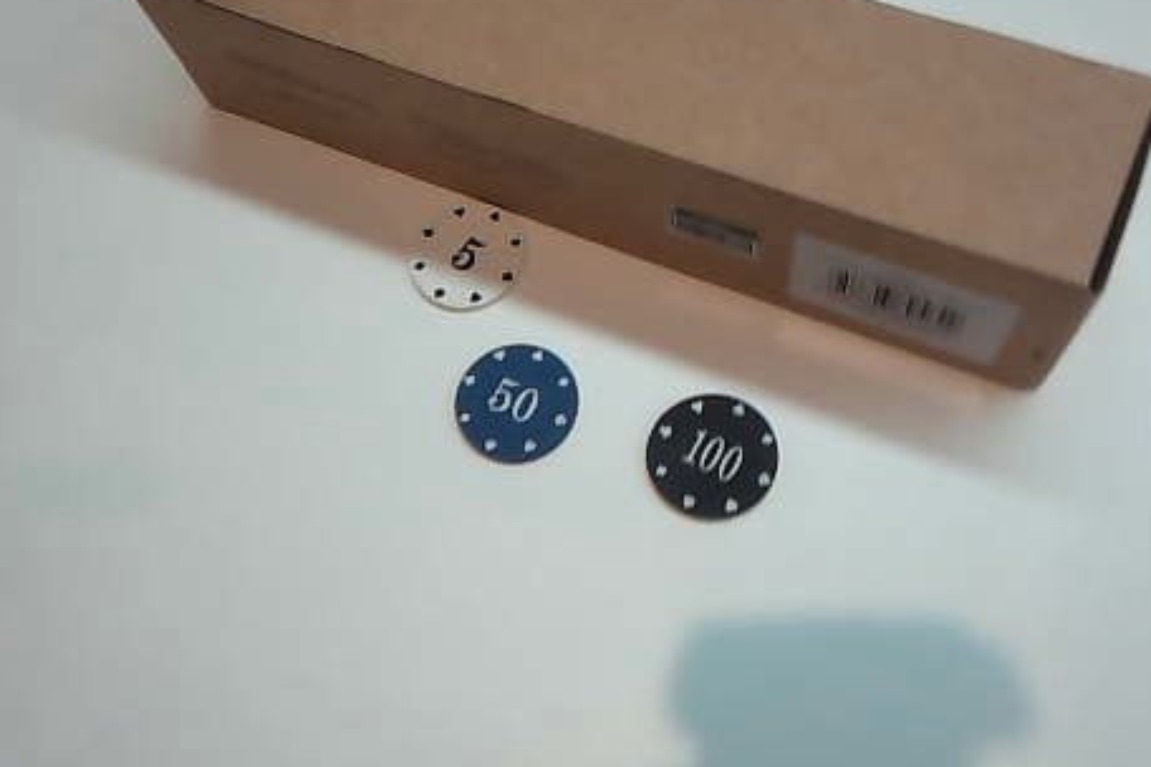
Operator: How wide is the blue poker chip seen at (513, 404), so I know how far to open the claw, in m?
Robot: 0.038
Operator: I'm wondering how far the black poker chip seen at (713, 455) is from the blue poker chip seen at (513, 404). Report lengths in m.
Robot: 0.063
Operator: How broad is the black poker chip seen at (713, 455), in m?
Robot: 0.038
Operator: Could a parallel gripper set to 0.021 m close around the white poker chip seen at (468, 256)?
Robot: No
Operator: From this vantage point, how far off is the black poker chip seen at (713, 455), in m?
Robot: 0.338
